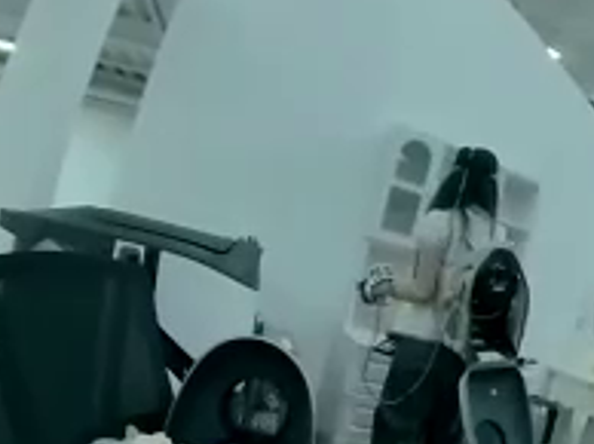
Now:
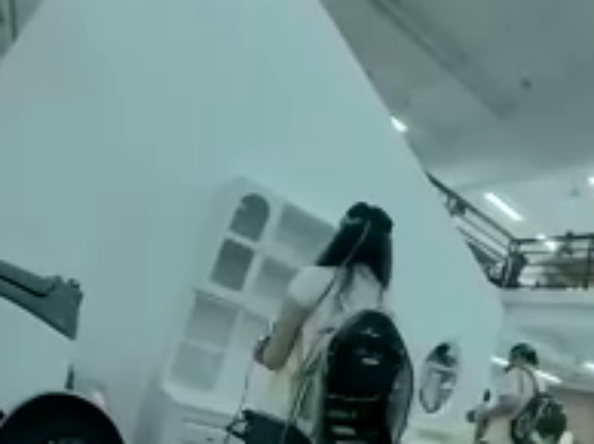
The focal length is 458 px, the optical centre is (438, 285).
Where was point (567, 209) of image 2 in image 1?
out of view
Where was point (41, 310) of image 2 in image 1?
[223, 266]
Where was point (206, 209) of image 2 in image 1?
[369, 160]
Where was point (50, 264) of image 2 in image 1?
[229, 226]
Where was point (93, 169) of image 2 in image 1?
[259, 138]
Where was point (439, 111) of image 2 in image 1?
[593, 33]
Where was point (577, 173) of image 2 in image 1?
out of view
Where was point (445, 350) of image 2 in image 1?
out of view
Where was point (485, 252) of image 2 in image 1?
out of view
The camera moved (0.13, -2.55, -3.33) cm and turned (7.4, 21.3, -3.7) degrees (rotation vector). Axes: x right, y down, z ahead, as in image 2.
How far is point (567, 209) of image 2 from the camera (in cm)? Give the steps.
Same point in image 1: out of view, so can't triangulate
Depth: about 791.0 cm
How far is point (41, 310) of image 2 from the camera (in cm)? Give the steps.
Same point in image 1: (223, 266)
Lens distortion: too large to triangulate
Depth: about 86.3 cm
